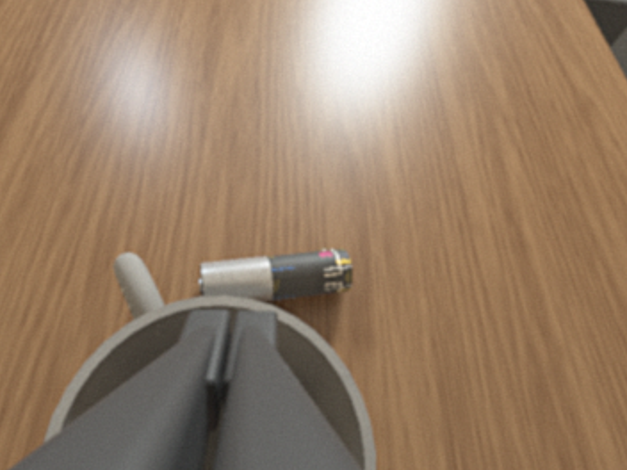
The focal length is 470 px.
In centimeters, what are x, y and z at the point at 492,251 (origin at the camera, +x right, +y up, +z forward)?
(9.9, -0.9, 26.8)

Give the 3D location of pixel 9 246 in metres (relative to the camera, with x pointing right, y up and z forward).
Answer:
(-0.147, -0.006, 0.216)

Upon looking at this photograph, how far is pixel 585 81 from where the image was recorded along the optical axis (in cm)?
36.5

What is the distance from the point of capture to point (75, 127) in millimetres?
258

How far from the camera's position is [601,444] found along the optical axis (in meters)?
0.225

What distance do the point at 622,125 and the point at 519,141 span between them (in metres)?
0.089

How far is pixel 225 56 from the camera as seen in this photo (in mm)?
309

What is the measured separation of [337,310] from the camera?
23.2 cm

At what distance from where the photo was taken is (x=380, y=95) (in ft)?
1.039

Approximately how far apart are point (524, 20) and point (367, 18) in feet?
0.456

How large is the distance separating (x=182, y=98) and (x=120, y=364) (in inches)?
7.55

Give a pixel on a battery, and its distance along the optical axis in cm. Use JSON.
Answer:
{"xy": [278, 276], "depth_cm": 21.3}

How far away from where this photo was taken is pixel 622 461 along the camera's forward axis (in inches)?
8.76

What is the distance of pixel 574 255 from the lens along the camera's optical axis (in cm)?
27.7
